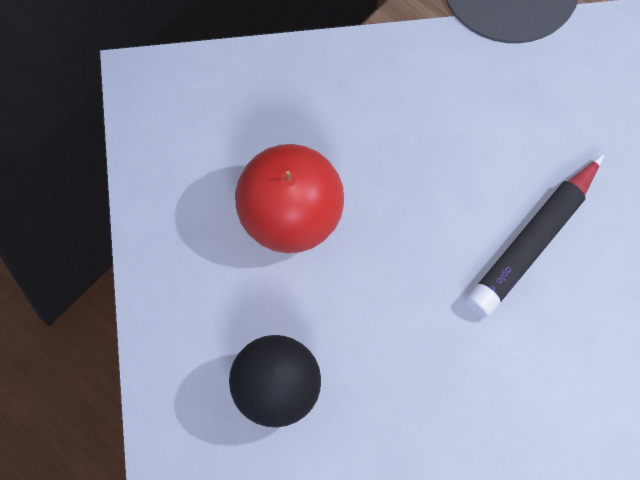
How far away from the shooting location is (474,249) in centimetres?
92.0

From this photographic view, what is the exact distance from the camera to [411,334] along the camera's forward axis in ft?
2.951

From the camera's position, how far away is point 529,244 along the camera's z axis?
901 mm

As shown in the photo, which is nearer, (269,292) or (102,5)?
(269,292)

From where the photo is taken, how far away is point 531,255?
90.1 centimetres

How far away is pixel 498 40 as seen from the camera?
0.972 meters

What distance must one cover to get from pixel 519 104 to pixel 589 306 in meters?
0.150

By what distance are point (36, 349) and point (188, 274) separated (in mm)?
924

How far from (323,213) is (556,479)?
219 millimetres

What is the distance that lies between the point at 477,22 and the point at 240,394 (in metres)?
0.320

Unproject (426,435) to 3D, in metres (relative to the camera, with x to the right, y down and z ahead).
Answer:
(0.067, 0.123, 0.877)

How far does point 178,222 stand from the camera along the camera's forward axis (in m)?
0.927

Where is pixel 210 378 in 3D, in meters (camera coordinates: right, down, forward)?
(-0.070, 0.088, 0.890)

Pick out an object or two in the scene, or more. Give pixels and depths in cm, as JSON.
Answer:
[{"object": "ball", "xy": [275, 381], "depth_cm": 83.1}]

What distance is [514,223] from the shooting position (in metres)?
0.926

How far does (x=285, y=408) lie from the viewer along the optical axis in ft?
2.743

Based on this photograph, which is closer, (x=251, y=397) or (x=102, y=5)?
(x=251, y=397)

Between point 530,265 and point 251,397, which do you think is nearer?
point 251,397
